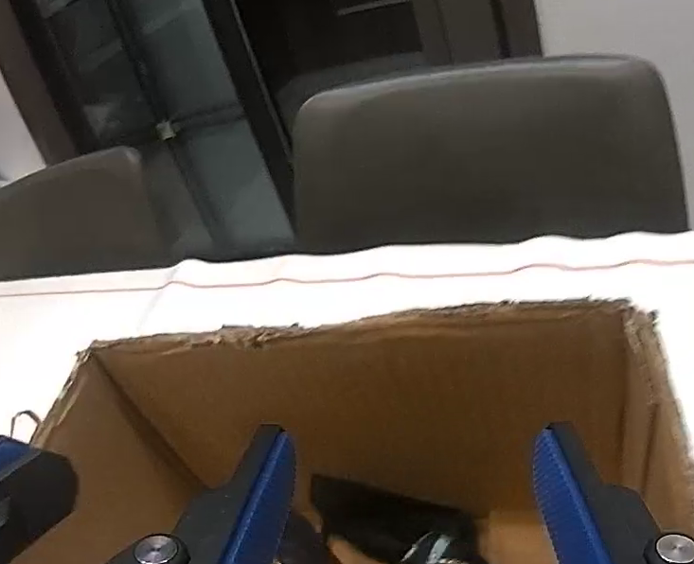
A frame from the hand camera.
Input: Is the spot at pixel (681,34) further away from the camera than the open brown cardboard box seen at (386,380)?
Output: Yep
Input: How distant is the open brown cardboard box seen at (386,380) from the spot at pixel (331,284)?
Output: 284 mm
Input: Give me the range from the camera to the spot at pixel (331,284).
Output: 499 mm
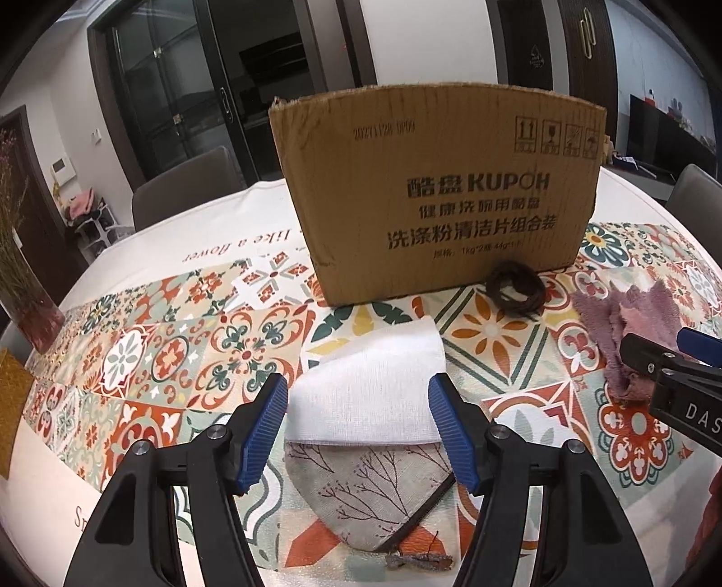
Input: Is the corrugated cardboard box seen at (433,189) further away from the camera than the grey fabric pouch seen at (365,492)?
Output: Yep
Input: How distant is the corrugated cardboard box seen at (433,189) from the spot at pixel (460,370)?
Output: 111 mm
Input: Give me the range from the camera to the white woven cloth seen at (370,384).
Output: 132 mm
